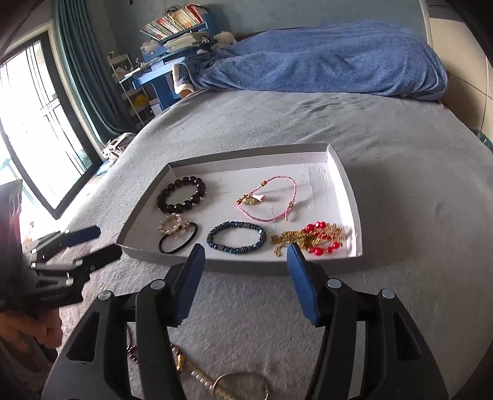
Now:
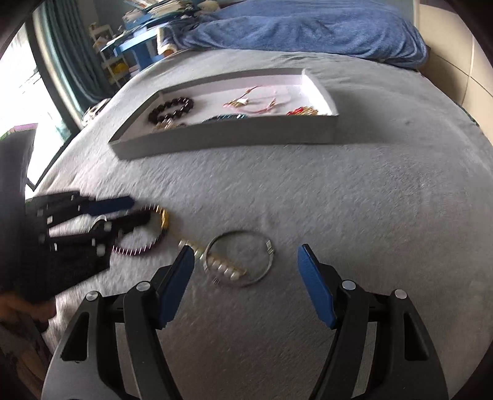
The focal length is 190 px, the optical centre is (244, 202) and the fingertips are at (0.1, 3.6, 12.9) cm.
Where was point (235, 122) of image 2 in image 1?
[248, 262]
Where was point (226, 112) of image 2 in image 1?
[240, 218]
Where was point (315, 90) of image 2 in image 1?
[342, 185]
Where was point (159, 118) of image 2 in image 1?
[168, 207]
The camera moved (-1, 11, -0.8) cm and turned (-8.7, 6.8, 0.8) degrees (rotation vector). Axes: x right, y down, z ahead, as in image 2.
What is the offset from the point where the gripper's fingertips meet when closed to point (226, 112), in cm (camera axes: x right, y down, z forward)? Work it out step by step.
In image 1: (240, 218)
Lens distortion: too large to triangulate
Estimated depth ~ 26.1 cm
Right of the camera ~ -2.6 cm
Down from the camera ~ -13.3 cm
Offset = (right, down, depth) - fingertips = (-2.6, -13.3, 26.1) - (0.1, 3.6, 12.9) = (-2.7, -16.9, 13.2) cm
If I closed now, would that point be between the fingertips? no
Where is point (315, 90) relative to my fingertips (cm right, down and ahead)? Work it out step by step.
In image 1: (342, 185)
Lens distortion: too large to triangulate
Estimated depth ~ 23.2 cm
Right of the camera ~ 10.6 cm
Down from the camera ~ -16.6 cm
Offset = (right, down, depth) - fingertips = (10.6, -16.6, 23.2) - (0.1, 3.6, 12.9) = (10.5, -20.2, 10.3) cm
If I closed now, would that point be between the fingertips? no
